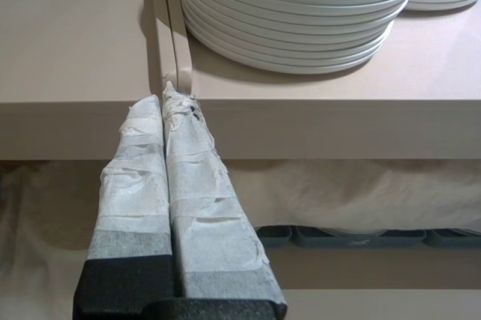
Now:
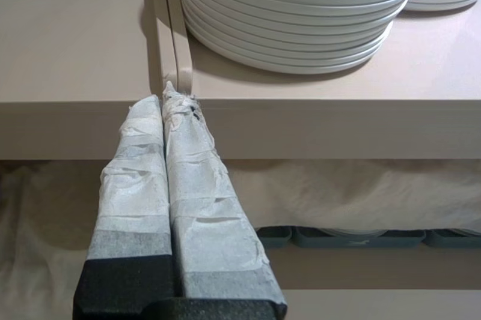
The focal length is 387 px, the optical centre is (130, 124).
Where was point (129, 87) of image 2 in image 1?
[129, 88]
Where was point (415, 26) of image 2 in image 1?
[415, 25]
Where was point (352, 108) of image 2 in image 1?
[352, 108]
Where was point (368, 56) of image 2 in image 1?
[369, 55]
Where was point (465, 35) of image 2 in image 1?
[466, 35]
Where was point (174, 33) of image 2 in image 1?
[173, 33]
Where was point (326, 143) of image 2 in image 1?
[327, 143]
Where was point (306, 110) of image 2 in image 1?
[306, 110]
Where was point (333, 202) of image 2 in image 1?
[334, 201]
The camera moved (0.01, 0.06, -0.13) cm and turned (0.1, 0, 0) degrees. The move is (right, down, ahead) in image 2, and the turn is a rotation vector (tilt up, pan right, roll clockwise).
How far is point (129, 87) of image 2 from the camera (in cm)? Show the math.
Match in image 1: (129, 88)
Lens distortion: small
With the camera's turn undone = (129, 88) rotated by (-0.1, 0, 0) degrees = (129, 89)
Parallax in y = 89 − 87 = 2 px, too small to triangulate
Depth ≈ 38.5 cm
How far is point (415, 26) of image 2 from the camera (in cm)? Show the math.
Match in image 1: (415, 25)
Lens distortion: too large to triangulate
Depth ≈ 46.4 cm
